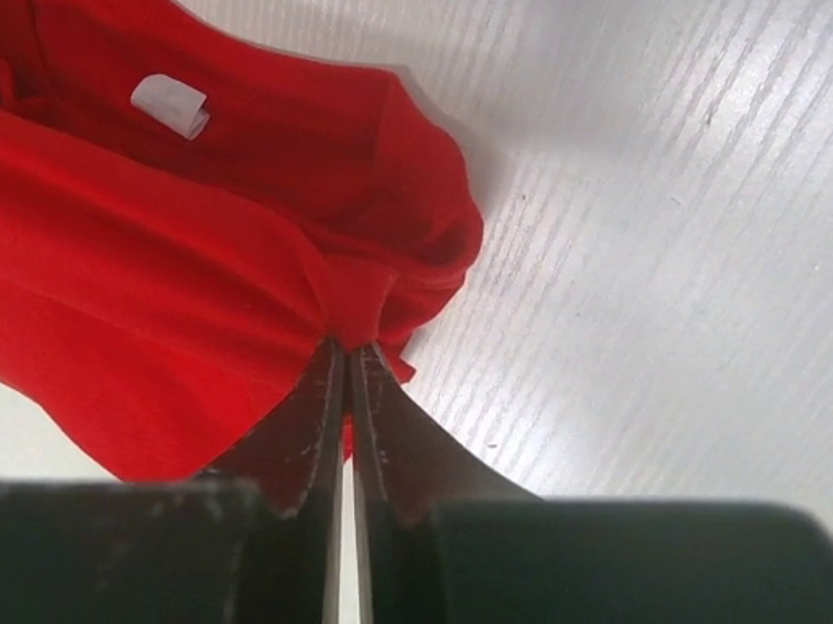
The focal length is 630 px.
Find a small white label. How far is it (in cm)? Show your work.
Position in the image: (162, 97)
Edge pixels: (160, 122), (183, 84)
Apparent size = sqrt((183 - 160)**2 + (122 - 84)**2) = 44 px
True size ~ 1.5 cm
Depth = focal length * true size / apparent size = 630 * 1.5 / 44 = 21.5 cm
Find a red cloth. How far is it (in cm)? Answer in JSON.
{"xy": [144, 277], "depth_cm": 19.5}
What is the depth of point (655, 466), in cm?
21.8
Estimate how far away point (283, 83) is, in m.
0.20
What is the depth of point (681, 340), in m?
0.20
